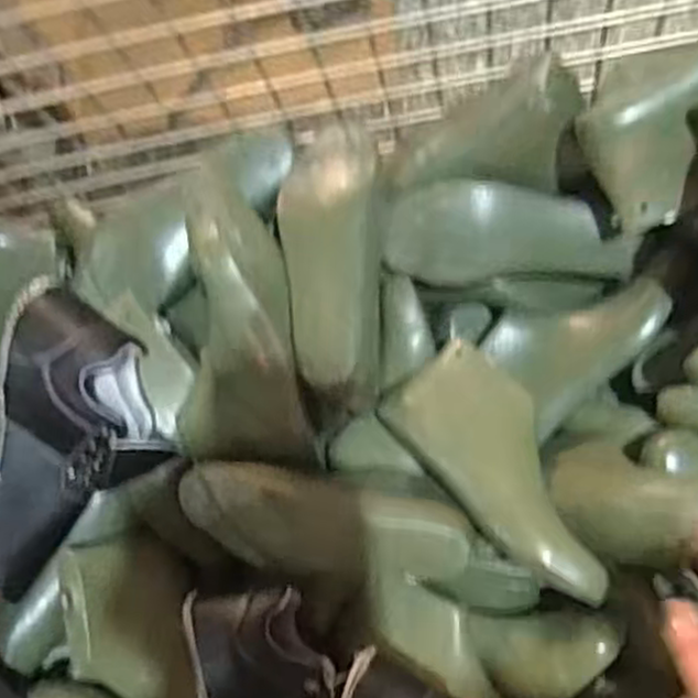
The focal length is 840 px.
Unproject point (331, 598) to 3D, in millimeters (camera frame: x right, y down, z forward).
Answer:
(-15, 242, 785)

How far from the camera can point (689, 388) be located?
738 mm

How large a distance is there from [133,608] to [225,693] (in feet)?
0.398

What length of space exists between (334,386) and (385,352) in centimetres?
11.4

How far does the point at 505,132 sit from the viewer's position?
78.1 centimetres

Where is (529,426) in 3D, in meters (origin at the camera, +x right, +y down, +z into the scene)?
(0.164, 0.072, 0.740)

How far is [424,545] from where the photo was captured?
0.742 metres

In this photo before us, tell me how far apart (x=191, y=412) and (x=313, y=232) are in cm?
19.4

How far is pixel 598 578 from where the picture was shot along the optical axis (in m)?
0.688

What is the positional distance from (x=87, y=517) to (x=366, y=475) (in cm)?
27.1

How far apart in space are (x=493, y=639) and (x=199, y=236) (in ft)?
1.482

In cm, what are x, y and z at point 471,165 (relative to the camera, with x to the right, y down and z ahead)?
(11.8, -16.6, 80.6)

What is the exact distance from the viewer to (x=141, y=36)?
2.354 ft

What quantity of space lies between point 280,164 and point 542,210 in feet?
0.836

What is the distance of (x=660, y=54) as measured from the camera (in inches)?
30.44

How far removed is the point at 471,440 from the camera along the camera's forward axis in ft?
2.421

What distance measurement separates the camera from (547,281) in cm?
85.2

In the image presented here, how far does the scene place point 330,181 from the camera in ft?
2.632
